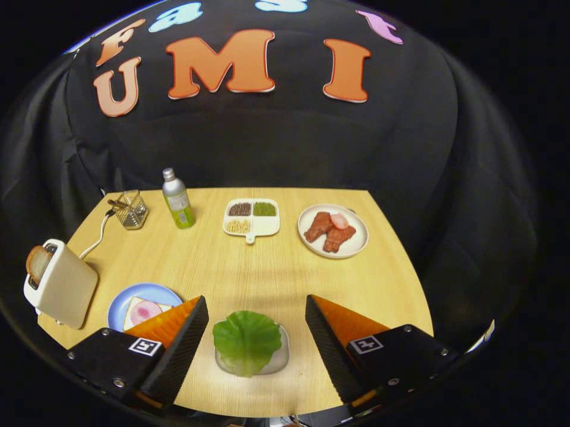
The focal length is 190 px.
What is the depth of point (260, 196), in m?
0.665
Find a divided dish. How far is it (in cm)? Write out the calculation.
Position in the image: (252, 217)
Edges: (223, 221), (280, 221)
Size in pixels = 280 - 223 = 57 px
Physical size ≈ 16.4 cm
Depth = focal length * physical size / size in pixels = 190 * 16.4 / 57 = 54.7 cm
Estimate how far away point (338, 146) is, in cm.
57.6
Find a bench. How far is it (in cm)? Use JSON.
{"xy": [240, 267], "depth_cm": 43.9}
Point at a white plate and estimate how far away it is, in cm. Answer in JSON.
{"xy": [333, 231], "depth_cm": 48.3}
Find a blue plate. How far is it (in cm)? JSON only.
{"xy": [151, 293], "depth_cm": 35.6}
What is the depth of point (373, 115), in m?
0.464
